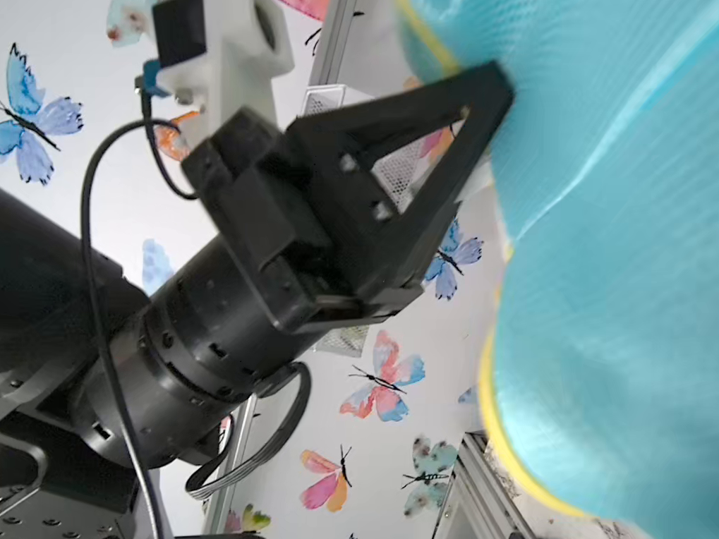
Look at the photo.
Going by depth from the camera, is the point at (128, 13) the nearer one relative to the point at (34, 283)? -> Nope
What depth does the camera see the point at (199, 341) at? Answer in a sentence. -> From the viewpoint of this photo, the point at (199, 341) is 16 cm away.
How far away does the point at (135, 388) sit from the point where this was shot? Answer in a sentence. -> The estimated depth of the point at (135, 388) from the camera is 18 cm.
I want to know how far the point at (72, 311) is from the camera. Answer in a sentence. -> The camera sees the point at (72, 311) at a depth of 18 cm.
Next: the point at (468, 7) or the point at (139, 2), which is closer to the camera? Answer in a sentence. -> Comparing the point at (468, 7) and the point at (139, 2), the smaller distance from the camera belongs to the point at (468, 7).
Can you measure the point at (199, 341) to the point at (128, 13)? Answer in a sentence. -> The direct distance between the point at (199, 341) and the point at (128, 13) works out to 58 cm.
